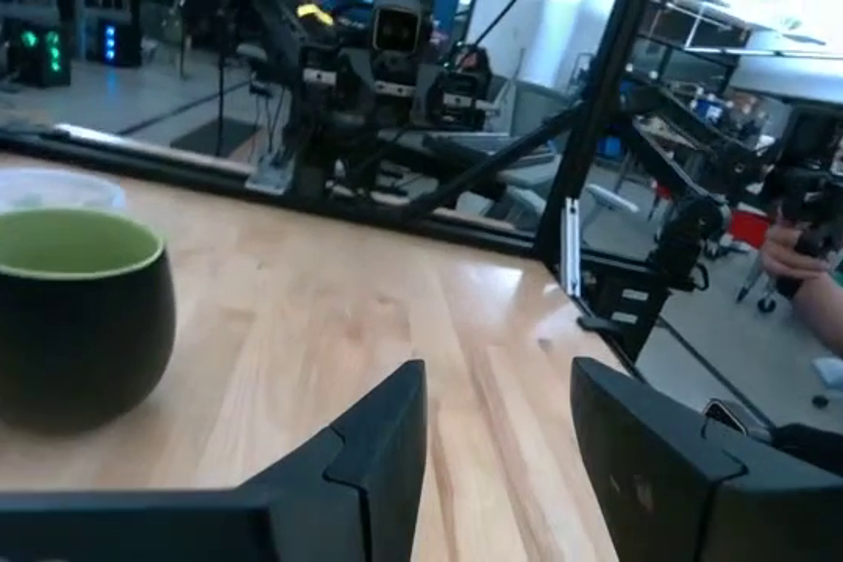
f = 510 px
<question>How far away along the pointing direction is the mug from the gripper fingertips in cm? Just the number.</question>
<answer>12.1</answer>
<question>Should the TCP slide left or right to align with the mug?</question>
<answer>left</answer>
